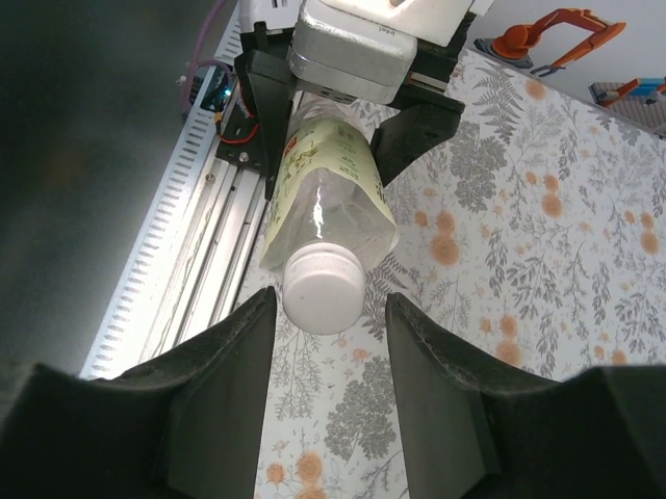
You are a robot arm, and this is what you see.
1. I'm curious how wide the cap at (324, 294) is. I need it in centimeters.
I'd say 3 cm.
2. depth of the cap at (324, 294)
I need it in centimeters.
Maybe 14 cm.
